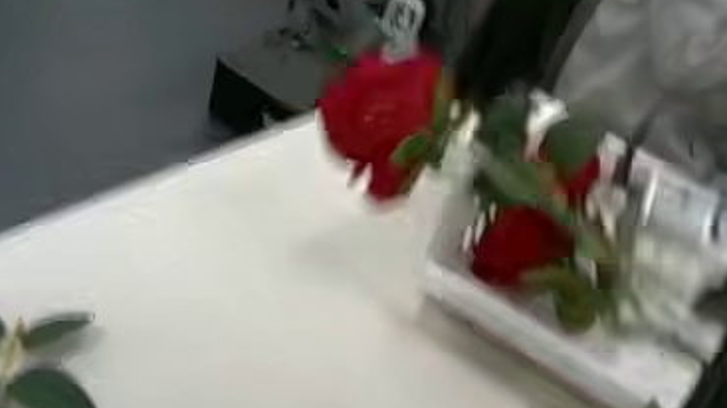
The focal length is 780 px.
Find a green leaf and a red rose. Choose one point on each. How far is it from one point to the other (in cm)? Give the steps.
Green leaf: pixel (44, 391), depth ≈ 46.4 cm
Red rose: pixel (510, 246), depth ≈ 67.5 cm
Difference in the image plane ≈ 31.0 cm
Depth difference = 67.5 − 46.4 = 21.1 cm
Straight-line distance = √(difference in the image plane² + depth difference²) = √(31.0² + 21.1²) = 37.5 cm
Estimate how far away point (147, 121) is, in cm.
235.3
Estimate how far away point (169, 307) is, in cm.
56.6
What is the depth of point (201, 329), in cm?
55.6
